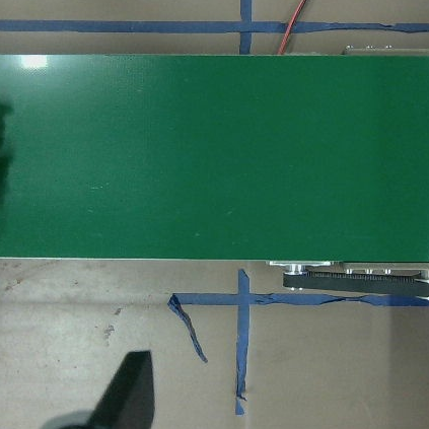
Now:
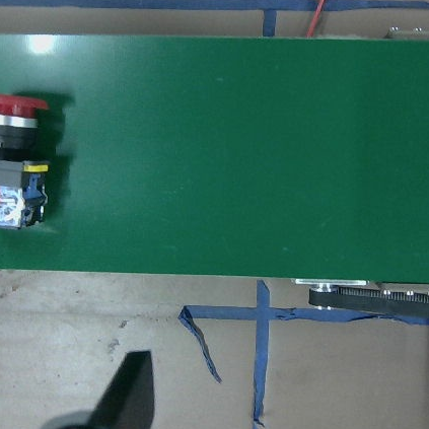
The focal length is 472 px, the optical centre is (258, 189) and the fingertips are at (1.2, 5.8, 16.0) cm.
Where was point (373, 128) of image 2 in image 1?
[330, 130]
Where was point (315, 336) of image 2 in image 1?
[291, 318]
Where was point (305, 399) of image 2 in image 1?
[283, 375]
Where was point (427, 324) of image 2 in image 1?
[390, 305]
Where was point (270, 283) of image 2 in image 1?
[249, 271]
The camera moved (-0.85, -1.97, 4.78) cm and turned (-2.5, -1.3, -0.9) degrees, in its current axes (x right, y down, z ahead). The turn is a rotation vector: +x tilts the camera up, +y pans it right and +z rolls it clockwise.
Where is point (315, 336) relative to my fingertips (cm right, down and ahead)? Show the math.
Match in image 1: (291, 318)
Lens distortion: small
Corrected for the turn = (291, 318) rotated by (2.5, 1.3, 0.9) degrees = (300, 297)
Disparity in y = 297 - 336 = -39 px
Pixels from centre = 297 - 189 = 108 px
Depth = (focal length * move down - pixels from centre * move ahead) / disparity = (472 * (-1.97) - 108 * 4.78) / (-39) = (-929.84 - 516.24) / (-39) = -1446.08 / (-39) = 37.1 cm
Right of the camera = (x - centre x) * depth / focal length = (315 - 258) * 37.1 / 472 = 4.5 cm
Down from the camera = (y - centre y) * depth / focal length = (336 - 189) * 37.1 / 472 = 11.6 cm
Offset = (right, down, depth) - fingertips = (4.5, 11.6, 37.1) - (1.2, 5.8, 16.0) = (3.3, 5.8, 21.1) cm
If I closed now, would that point be between the fingertips? no
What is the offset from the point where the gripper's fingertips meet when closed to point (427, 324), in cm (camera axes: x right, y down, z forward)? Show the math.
Match in image 1: (390, 305)
Lens distortion: small
Corrected for the turn = (390, 305) rotated by (2.5, 1.3, 0.9) degrees = (399, 286)
Disparity in y = 286 - 324 = -38 px
Pixels from centre = 286 - 189 = 97 px
Depth = (focal length * move down - pixels from centre * move ahead) / disparity = (472 * (-1.97) - 97 * 4.78) / (-38) = (-929.84 - 463.66) / (-38) = -1393.5 / (-38) = 36.7 cm
Right of the camera = (x - centre x) * depth / focal length = (427 - 258) * 36.7 / 472 = 13.1 cm
Down from the camera = (y - centre y) * depth / focal length = (324 - 189) * 36.7 / 472 = 10.5 cm
Offset = (right, down, depth) - fingertips = (13.1, 10.5, 36.7) - (1.2, 5.8, 16.0) = (11.9, 4.7, 20.7) cm
If I closed now, would that point be between the fingertips? no
